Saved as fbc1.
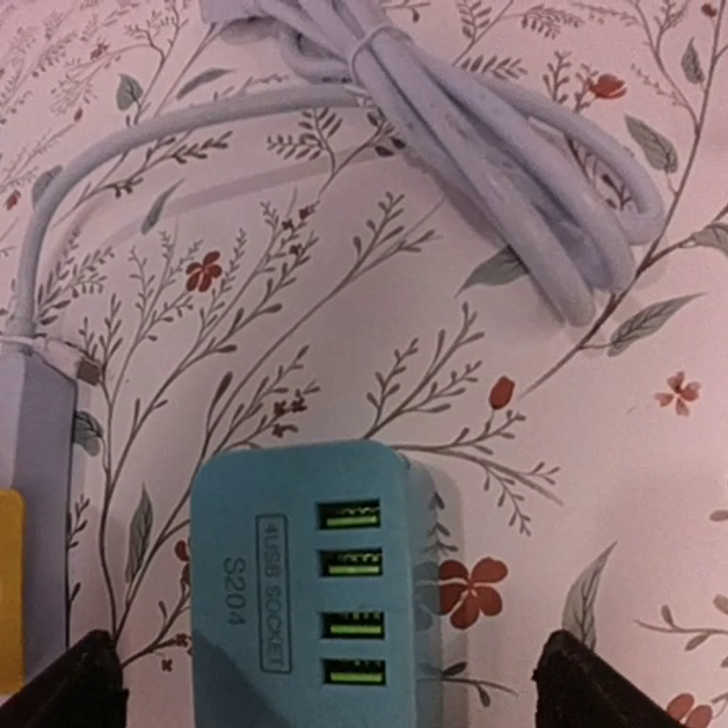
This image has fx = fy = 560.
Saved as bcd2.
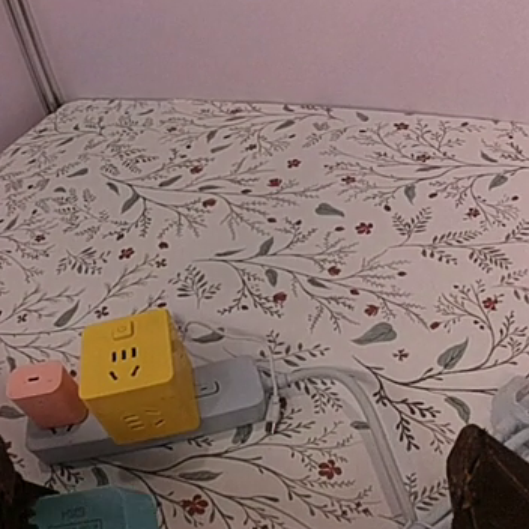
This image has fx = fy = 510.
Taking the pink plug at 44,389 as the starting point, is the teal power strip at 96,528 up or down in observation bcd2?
down
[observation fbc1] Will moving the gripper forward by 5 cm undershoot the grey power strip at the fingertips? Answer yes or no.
yes
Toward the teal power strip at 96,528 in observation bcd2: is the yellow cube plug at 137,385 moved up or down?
down
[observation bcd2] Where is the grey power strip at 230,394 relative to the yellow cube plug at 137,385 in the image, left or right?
right
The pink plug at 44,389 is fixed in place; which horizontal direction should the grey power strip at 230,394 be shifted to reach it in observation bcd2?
left
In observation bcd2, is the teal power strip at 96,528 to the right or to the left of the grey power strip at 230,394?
left
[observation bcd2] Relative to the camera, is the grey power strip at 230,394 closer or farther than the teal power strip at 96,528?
farther
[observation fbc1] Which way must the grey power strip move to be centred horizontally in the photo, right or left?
right
